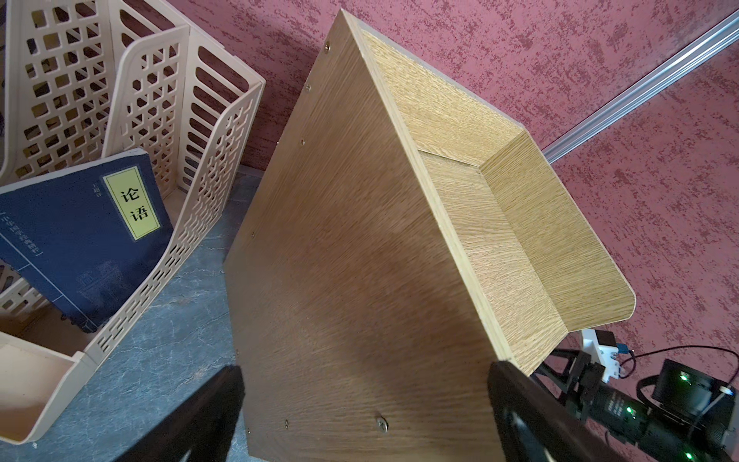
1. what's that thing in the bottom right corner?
it's a black robot arm with some cables attached.
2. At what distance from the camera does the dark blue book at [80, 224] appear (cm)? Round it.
26
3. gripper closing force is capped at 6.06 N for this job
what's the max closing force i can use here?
6.06 N
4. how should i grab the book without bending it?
grip it gently by the spine
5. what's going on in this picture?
a wooden shelf unit stands next to a cream lattice file holder with a dark blue book in it, with a pinkish-red patterned surface behind and a black robot arm at the lower right.
